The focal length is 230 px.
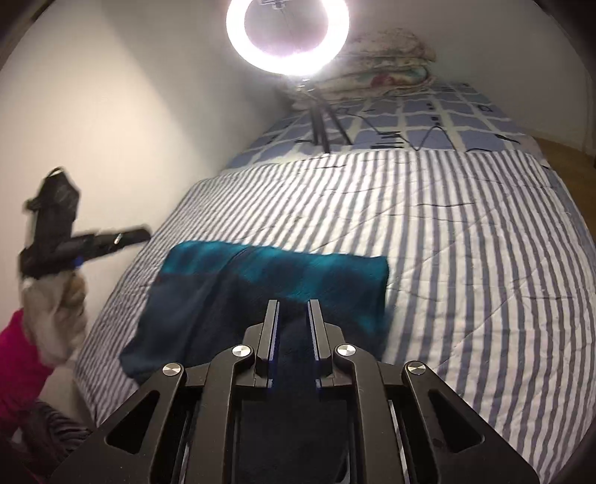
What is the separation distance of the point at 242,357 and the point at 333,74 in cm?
103.5

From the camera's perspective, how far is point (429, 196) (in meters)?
0.31

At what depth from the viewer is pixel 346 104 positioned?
77.6 centimetres

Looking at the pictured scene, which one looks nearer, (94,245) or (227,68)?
(94,245)

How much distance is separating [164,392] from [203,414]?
0.02m

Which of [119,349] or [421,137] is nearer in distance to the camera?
[119,349]

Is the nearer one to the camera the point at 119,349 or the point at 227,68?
the point at 119,349

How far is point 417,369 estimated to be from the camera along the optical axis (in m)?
0.06

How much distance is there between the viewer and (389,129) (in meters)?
0.52

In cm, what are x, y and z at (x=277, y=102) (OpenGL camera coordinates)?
(-6.8, 67.7, -94.3)

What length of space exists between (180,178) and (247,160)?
0.22 meters

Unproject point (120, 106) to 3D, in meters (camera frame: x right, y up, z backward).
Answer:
(-0.489, 0.397, -0.431)

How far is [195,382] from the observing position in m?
0.06

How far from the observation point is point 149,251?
0.51 meters

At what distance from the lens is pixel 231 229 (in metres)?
0.42

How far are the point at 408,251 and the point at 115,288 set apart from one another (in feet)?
2.09

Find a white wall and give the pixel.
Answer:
(111, 111)

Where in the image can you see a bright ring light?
(288,35)

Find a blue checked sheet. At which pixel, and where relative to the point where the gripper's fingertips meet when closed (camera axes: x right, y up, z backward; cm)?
[428, 119], offset (38.3, 39.3, -36.7)

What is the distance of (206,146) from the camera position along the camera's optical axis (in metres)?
0.70
